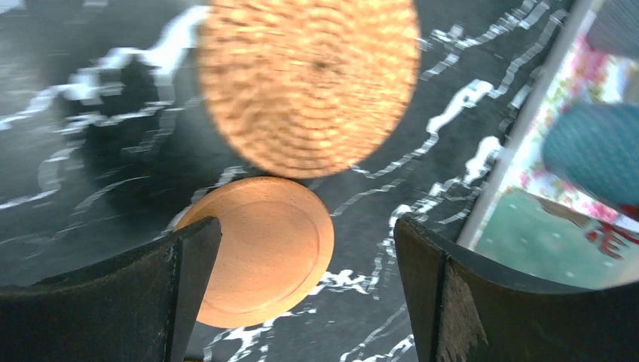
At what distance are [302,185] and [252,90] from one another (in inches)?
2.15

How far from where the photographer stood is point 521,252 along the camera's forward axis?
217mm

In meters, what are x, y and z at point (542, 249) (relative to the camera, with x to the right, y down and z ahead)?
(0.142, 0.041, 0.207)

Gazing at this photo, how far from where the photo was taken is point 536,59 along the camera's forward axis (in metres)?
0.215

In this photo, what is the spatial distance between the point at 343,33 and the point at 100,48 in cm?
9.5

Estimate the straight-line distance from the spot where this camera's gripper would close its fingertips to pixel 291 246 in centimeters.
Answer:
3.1

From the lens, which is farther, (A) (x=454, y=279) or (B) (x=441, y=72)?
(B) (x=441, y=72)

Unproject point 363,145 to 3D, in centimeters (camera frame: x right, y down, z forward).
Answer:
(2.3, -2.1, 17.7)

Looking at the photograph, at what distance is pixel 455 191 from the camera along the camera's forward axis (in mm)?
232

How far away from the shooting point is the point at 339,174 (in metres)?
0.180

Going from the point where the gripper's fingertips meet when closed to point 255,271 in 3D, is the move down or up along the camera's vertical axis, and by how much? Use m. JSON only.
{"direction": "down", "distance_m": 0.028}

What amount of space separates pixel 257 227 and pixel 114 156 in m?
0.068

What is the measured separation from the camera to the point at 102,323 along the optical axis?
72 millimetres

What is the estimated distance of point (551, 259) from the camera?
0.655 ft

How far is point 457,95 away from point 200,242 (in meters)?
0.165

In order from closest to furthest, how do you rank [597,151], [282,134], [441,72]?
[282,134]
[441,72]
[597,151]

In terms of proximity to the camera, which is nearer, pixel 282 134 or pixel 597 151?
pixel 282 134

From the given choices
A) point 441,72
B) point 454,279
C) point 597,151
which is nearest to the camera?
point 454,279

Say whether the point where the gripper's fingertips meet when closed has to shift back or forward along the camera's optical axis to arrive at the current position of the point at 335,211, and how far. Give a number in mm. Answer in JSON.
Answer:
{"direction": "forward", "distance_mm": 41}

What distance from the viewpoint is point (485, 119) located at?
21.6 centimetres

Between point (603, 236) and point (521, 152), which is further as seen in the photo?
point (521, 152)

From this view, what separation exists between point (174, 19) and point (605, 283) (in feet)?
0.807

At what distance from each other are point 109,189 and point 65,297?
0.083m

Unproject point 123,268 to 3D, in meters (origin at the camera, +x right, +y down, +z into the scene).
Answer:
(-0.051, 0.022, 0.084)

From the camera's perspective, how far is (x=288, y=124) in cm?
15.3

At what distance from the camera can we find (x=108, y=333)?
0.074 meters

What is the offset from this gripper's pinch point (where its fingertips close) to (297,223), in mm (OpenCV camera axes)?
(-4, 3, 23)
